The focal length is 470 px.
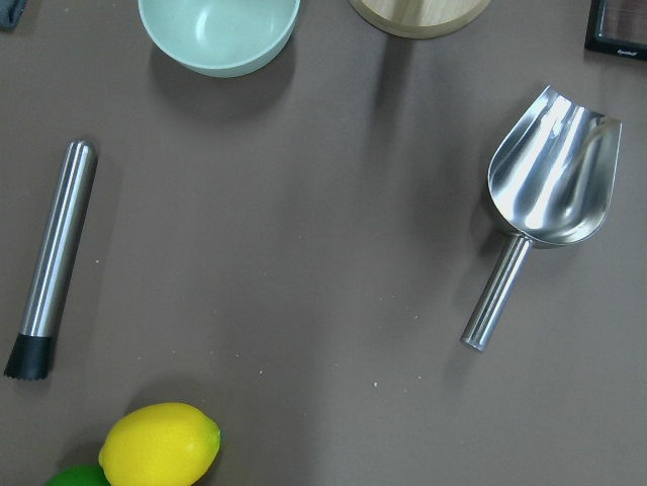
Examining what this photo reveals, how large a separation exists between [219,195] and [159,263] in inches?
3.16

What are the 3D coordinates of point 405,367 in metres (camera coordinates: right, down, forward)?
(0.069, 0.106, 0.393)

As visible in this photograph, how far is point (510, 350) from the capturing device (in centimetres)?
39.1

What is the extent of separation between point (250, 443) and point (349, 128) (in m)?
0.286

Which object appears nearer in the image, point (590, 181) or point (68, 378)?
point (590, 181)

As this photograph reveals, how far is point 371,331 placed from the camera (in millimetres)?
397

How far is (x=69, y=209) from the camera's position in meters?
0.404

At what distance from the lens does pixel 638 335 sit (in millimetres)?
388

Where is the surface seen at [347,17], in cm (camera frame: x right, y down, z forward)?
(2.2, -20.8, 43.4)

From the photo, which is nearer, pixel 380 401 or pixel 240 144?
pixel 380 401

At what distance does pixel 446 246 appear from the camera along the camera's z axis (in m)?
0.404

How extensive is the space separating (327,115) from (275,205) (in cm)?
9.4

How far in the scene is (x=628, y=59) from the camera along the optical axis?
1.371 feet

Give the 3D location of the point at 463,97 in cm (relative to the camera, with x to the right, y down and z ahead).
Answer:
(12.6, -12.9, 42.0)

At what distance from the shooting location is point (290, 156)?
16.53 inches

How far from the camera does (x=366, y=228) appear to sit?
409 millimetres

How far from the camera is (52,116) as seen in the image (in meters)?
0.434

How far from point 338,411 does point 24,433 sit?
27.1cm

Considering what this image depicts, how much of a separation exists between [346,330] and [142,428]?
175 millimetres

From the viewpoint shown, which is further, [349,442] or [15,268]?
[15,268]

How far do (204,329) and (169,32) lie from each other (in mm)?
259
